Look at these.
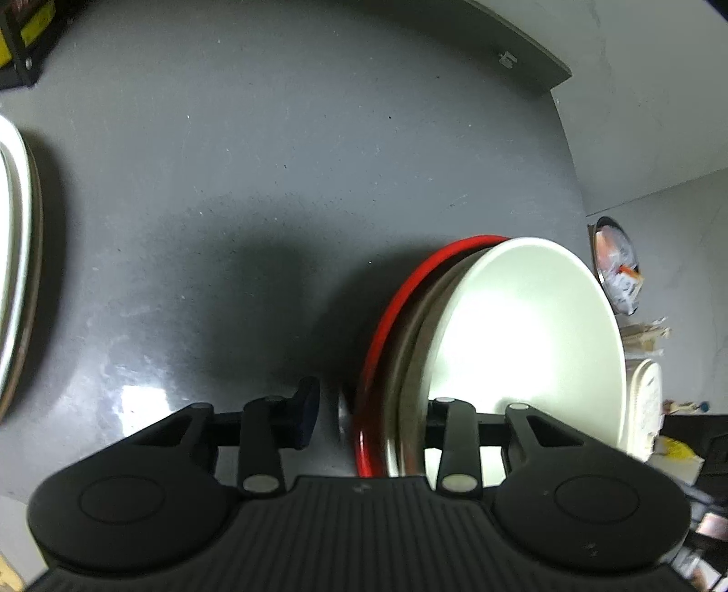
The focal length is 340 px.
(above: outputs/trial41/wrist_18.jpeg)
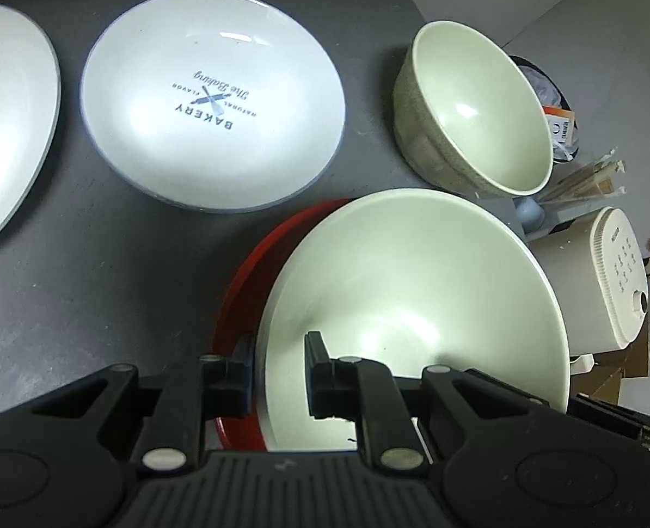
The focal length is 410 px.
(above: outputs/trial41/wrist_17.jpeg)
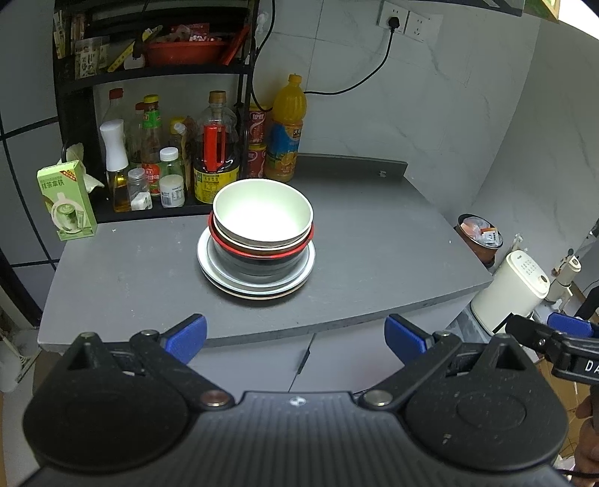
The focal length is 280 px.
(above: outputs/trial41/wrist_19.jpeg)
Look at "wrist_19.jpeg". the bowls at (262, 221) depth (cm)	45.1
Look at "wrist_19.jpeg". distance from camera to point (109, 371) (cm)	6.0
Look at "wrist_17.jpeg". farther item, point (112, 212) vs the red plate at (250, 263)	point (112, 212)
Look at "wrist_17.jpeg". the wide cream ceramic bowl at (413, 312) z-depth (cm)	21.9
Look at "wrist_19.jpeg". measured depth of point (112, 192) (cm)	48.5
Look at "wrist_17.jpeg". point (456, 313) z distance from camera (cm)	21.1
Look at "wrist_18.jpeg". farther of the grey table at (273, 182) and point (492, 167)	point (492, 167)
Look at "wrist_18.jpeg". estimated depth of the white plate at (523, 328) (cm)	19.3
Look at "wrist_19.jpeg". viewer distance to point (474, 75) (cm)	67.4
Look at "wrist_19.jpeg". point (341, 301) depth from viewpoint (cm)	46.8
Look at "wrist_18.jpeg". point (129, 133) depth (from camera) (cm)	15.7
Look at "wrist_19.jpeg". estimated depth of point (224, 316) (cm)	41.0
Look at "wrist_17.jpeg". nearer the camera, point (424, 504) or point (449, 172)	point (424, 504)
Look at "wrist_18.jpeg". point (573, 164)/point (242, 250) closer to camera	point (242, 250)
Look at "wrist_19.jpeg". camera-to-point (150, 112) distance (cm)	44.3
